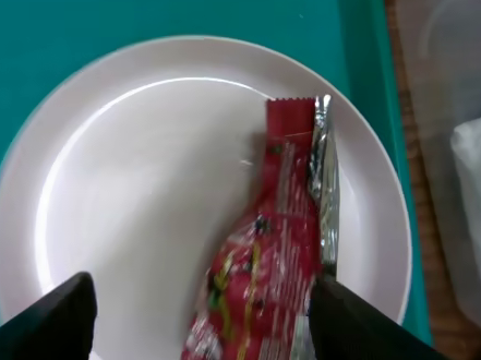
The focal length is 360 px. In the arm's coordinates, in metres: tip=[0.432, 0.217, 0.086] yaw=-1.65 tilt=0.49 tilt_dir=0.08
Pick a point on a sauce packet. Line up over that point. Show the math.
Sauce packet: pixel (275, 241)
Going straight down, the gripper lands at: (215, 241)
Offset right in the picture: about 0.027 m
Offset up in the picture: about 0.004 m
Picture right, in the arm's axes = (cos(yaw), sin(yaw)) = (cos(-1.65), sin(-1.65)) = (-0.079, -0.997)
Picture up, in the arm's axes = (-sin(yaw), cos(yaw)) = (0.997, -0.079)
Move = offset right * picture right + offset up * picture up = 0.027 * (-0.079, -0.997) + 0.004 * (0.997, -0.079) = (0.002, -0.027) m
Target = tip + move = (0.432, 0.217) + (0.002, -0.027) = (0.434, 0.190) m
Length of the move = sqrt(0.002^2 + (-0.027)^2) = 0.027 m
Already lined up (within 0.02 m)? 0.027 >= 0.02, so no
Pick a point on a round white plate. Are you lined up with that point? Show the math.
Round white plate: pixel (140, 187)
Going straight down, the gripper lands at: (215, 241)
Offset right in the picture: about -0.038 m
Offset up in the picture: about 0.027 m
Picture right, in the arm's axes = (cos(yaw), sin(yaw)) = (cos(-1.65), sin(-1.65)) = (-0.079, -0.997)
Picture up, in the arm's axes = (-sin(yaw), cos(yaw)) = (0.997, -0.079)
Move = offset right * picture right + offset up * picture up = -0.038 * (-0.079, -0.997) + 0.027 * (0.997, -0.079) = (0.030, 0.036) m
Target = tip + move = (0.432, 0.217) + (0.030, 0.036) = (0.462, 0.253) m
Length of the move = sqrt(0.030^2 + 0.036^2) = 0.047 m
Lined up (within 0.02 m)? 0.047 >= 0.02, so no
